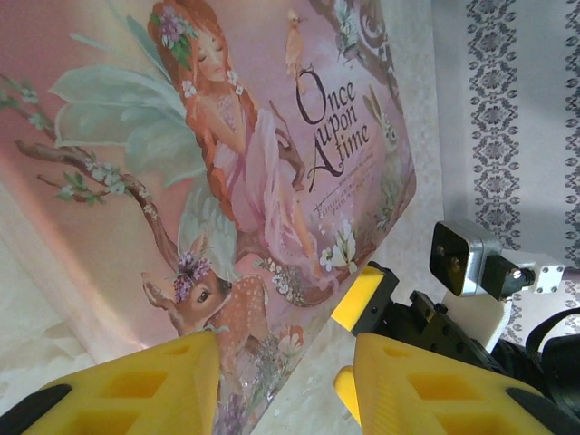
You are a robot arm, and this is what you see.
[request] What's the distance to the point at [167, 399] from the camera position?
1. 6.0 centimetres 2. 2.9 centimetres
[reply] 1.
[request] I need the actual distance from the point at [167, 399] to the point at [483, 269], not the on-screen one.
1. 20.8 centimetres 2. 9.5 centimetres
[reply] 1.
[request] How far from the camera would you say the point at [461, 159] is?
1. 116.3 centimetres 2. 207.4 centimetres 3. 65.2 centimetres
[reply] 3.
